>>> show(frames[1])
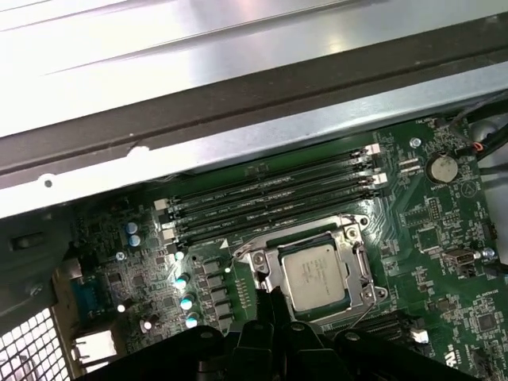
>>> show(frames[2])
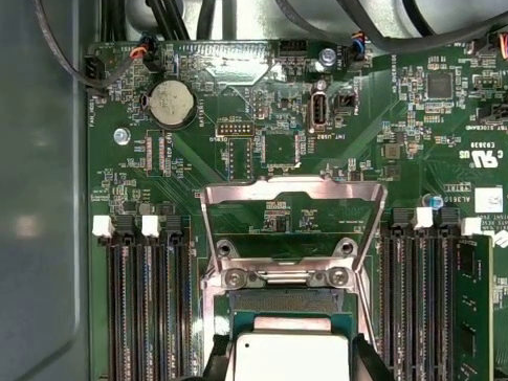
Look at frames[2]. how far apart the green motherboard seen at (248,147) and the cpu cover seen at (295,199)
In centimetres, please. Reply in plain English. Measured point to point, the green motherboard seen at (248,147) and the cpu cover seen at (295,199) are 3.2 cm apart.
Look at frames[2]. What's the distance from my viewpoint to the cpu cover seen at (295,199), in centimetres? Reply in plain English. Relative to the camera, the cpu cover seen at (295,199) sits at a depth of 18.9 cm.
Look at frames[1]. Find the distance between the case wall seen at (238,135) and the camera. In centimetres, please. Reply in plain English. The distance from the camera to the case wall seen at (238,135) comes out to 7.7 cm.
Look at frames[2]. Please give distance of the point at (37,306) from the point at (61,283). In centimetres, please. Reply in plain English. The straight-line distance between the point at (37,306) and the point at (61,283) is 1.8 cm.
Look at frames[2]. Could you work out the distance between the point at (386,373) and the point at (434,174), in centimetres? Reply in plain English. The estimated distance from the point at (434,174) to the point at (386,373) is 10.3 cm.
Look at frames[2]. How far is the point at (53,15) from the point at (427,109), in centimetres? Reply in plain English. As the crow flies, the point at (53,15) to the point at (427,109) is 16.4 cm.
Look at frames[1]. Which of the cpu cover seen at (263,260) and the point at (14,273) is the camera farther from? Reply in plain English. For the cpu cover seen at (263,260) versus the point at (14,273), the deeper object is the cpu cover seen at (263,260).
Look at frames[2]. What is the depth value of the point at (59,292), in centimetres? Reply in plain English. The range from the camera to the point at (59,292) is 16.8 cm.
